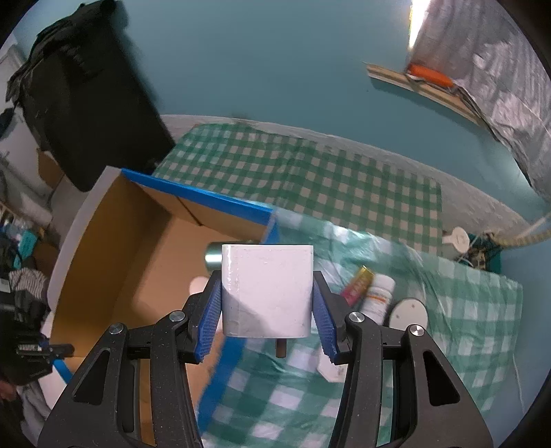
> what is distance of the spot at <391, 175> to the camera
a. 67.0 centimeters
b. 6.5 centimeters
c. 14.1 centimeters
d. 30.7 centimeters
a
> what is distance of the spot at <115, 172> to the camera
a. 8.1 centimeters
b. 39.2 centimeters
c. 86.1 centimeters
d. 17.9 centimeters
b
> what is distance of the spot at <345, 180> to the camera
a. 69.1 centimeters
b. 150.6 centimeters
a
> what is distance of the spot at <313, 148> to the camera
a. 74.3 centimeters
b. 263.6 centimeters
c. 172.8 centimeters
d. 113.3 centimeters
a
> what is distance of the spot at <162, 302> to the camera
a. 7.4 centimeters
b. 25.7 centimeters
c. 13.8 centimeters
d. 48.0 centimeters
b
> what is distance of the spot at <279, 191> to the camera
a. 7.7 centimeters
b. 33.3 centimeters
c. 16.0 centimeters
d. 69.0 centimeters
d
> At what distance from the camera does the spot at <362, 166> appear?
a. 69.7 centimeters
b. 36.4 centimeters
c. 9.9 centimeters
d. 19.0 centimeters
a
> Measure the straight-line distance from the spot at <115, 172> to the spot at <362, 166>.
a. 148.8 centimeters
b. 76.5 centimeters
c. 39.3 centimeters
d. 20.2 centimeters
b
